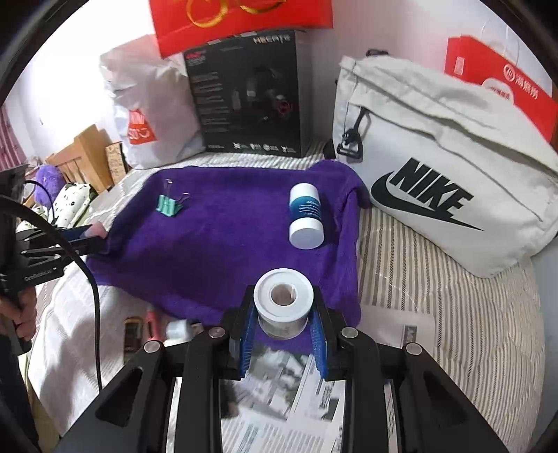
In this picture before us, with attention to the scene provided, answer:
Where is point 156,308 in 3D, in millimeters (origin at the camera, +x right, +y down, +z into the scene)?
(-136, 77, 191)

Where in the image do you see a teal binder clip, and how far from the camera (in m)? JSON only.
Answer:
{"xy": [169, 206], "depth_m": 0.286}

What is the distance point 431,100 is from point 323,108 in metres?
0.237

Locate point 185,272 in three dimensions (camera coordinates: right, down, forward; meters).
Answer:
(-0.112, 0.040, 0.226)

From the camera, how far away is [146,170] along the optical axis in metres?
0.416

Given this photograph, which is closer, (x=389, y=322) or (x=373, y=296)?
(x=389, y=322)

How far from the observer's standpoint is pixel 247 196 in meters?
0.299

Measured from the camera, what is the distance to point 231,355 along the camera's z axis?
0.218 feet

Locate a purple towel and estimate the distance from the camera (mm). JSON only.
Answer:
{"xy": [227, 227], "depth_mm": 266}

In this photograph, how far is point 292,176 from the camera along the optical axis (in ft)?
0.915

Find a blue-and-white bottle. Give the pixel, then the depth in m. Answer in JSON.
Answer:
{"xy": [306, 216], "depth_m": 0.219}

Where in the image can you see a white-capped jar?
[283, 300]

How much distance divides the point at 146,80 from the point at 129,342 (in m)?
0.402

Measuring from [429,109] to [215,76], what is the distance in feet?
1.082

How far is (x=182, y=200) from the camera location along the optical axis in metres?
0.311

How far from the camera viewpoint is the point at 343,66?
19.7 cm

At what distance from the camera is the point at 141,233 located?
0.901 feet

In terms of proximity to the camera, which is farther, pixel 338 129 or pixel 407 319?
pixel 338 129

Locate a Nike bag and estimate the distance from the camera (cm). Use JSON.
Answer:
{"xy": [436, 167], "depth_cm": 17.3}

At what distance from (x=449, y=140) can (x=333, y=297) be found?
0.202 metres

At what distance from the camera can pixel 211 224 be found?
10.69 inches

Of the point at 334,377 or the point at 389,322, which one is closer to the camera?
the point at 334,377
